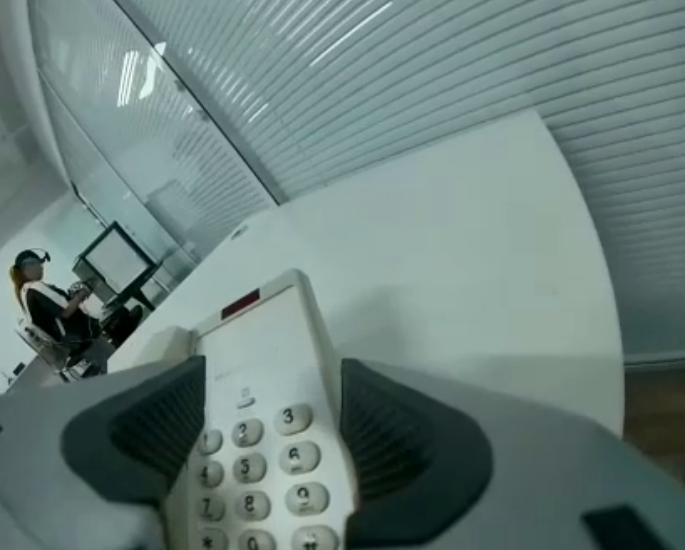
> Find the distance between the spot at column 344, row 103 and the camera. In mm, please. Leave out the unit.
405
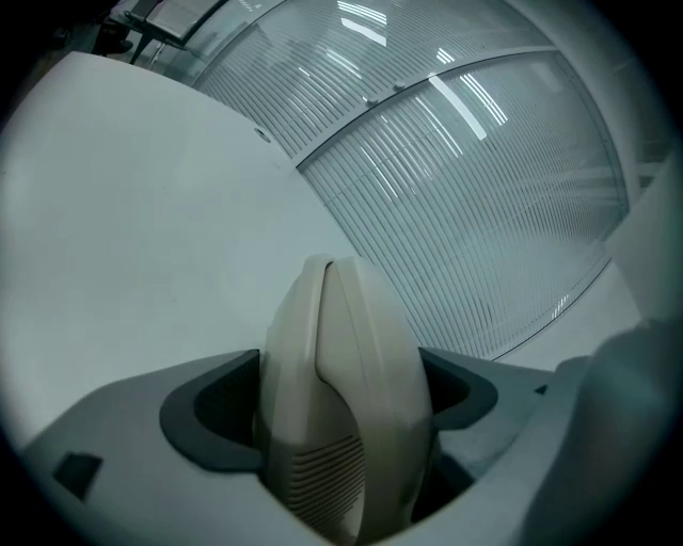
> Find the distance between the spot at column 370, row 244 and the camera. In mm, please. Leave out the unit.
519
